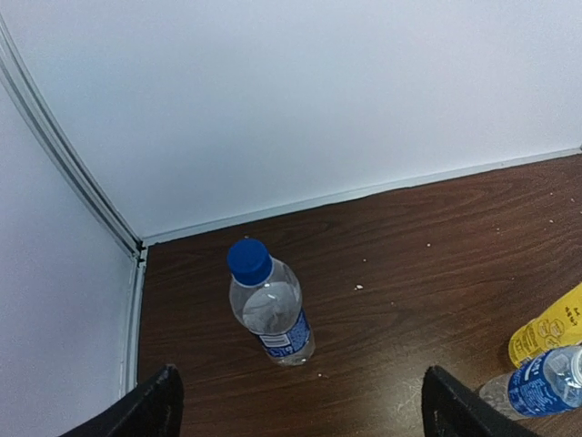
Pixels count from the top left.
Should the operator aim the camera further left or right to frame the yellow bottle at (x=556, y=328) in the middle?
Right
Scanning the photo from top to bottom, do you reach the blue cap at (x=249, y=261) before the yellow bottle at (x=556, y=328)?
Yes
